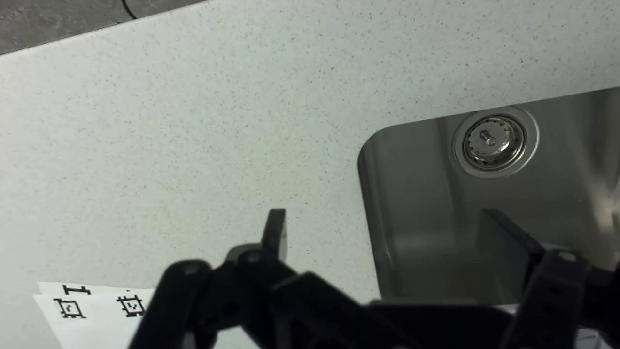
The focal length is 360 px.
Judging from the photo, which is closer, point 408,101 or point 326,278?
point 408,101

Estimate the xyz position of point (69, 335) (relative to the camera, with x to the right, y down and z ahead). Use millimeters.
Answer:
(-394, 262, 581)

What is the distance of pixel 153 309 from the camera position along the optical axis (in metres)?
0.091

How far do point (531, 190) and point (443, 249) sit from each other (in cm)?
16.2

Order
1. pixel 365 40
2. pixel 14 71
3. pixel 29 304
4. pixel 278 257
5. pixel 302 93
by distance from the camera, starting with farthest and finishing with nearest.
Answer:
1. pixel 29 304
2. pixel 14 71
3. pixel 302 93
4. pixel 365 40
5. pixel 278 257

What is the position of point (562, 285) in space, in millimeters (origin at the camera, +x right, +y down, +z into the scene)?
(66, 29, 93)

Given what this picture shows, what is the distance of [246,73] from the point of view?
0.359 meters

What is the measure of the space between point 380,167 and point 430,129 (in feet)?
0.298

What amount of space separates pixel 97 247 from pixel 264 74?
343 mm

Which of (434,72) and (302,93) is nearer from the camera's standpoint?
(434,72)

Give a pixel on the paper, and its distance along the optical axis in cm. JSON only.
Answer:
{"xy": [97, 329], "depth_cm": 56.4}

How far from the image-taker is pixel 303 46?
34.1 centimetres

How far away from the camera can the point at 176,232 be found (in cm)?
45.8

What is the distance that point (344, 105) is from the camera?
1.186ft

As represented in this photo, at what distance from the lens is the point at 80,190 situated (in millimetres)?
448

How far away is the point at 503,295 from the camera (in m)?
0.481

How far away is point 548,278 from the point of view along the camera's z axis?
9.6 centimetres

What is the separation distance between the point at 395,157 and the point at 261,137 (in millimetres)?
239
